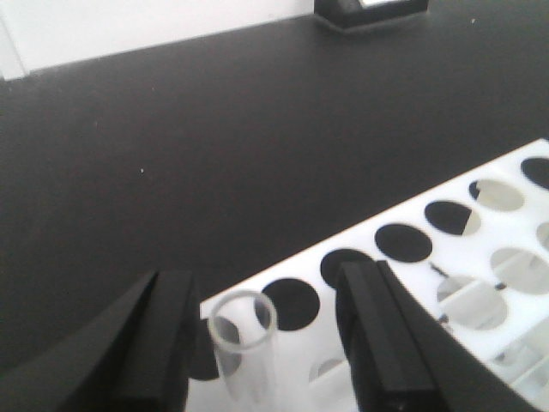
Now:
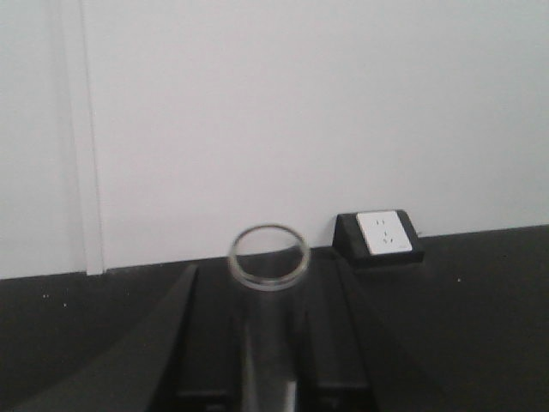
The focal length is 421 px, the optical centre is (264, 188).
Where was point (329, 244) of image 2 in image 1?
[310, 10]
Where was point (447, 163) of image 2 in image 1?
out of view
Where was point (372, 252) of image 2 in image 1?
[364, 4]
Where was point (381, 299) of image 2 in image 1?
[380, 53]
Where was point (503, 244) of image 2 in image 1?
out of view
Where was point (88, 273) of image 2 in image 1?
[6, 77]
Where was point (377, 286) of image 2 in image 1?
[373, 41]
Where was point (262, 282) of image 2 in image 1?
moved
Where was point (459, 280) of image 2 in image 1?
[473, 20]
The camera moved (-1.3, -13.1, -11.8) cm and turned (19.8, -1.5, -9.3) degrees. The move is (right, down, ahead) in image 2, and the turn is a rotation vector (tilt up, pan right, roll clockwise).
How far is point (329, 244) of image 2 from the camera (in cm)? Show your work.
Match in image 1: (310, 10)
Lens distortion: small
Without the rotation = (310, 10) rotated by (-19.8, 1.5, 9.3) degrees = (332, 174)
Disparity in y = 174 - 244 = -70 px
Pixels from centre = 174 - 188 = -14 px
Depth = (focal length × move down - pixels from centre × move ahead) / disparity = (421 × (-13.1) - (-14) × (-11.8)) / (-70) = (-5515.1 - 165.2) / (-70) = -5680.3 / (-70) = 81.1 cm
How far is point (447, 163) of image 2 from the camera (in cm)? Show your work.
Match in image 1: out of view, so can't triangulate
Estimated depth ≈ 83.9 cm
